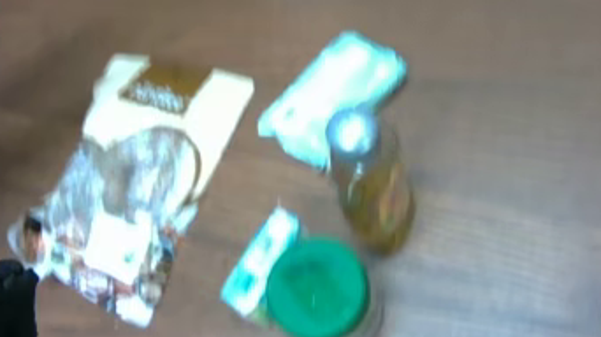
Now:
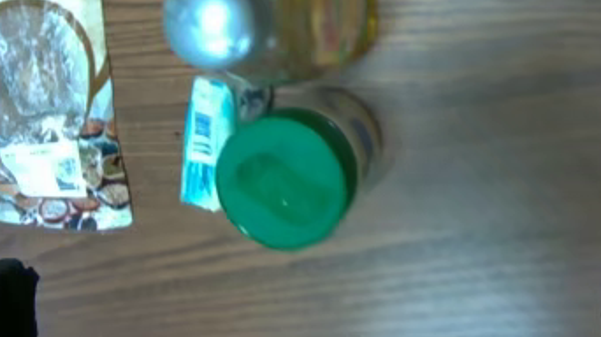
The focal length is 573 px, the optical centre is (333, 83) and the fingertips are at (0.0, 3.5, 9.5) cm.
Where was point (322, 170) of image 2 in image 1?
[351, 284]
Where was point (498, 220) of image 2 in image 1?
out of view
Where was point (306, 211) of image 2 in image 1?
[326, 311]
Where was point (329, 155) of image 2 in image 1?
[360, 276]
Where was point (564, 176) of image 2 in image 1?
out of view
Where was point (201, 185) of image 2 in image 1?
[242, 287]
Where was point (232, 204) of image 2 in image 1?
[273, 290]
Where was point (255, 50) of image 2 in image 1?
[368, 156]
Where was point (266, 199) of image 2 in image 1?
[300, 293]
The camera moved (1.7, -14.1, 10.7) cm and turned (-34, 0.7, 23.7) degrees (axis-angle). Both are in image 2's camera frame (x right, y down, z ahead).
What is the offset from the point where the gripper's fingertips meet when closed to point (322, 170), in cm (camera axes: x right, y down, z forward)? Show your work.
Same point in image 1: (351, 284)
Lens distortion: small
With the camera's turn undone = (351, 284) rotated by (34, -0.7, -23.7) degrees = (351, -80)
Shift in y = -80 - 170 = -250 px
Pixels from centre = -80 - 83 = -163 px
Depth = (focal length * move down - pixels from centre * move ahead) / shift = (573 * (-14.1) - (-163) * 10.7) / (-250) = (-8079.3 - (-1744.1)) / (-250) = -6335.2 / (-250) = 25.3 cm
Right of the camera = (x - centre x) * depth / focal length = (322 - 333) * 25.3 / 573 = -0.5 cm
Down from the camera = (y - centre y) * depth / focal length = (170 - 83) * 25.3 / 573 = 3.8 cm
From the fingertips = (right, down, depth) - fingertips = (-0.5, 3.8, 25.3) - (0.0, 3.5, 9.5) = (-0.5, 0.3, 15.8) cm
Would the fingertips close on that exact spot? no
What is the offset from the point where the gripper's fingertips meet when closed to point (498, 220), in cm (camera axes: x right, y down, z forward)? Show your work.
Same point in image 1: out of view, so can't triangulate
Depth by eye ≈ 32.6 cm
Right of the camera = (x - centre x) * depth / focal length = (498 - 333) * 32.6 / 573 = 9.4 cm
Down from the camera = (y - centre y) * depth / focal length = (220 - 83) * 32.6 / 573 = 7.8 cm
From the fingertips = (right, down, depth) - fingertips = (9.4, 7.8, 32.6) - (0.0, 3.5, 9.5) = (9.4, 4.3, 23.1) cm
Would the fingertips close on that exact spot? no
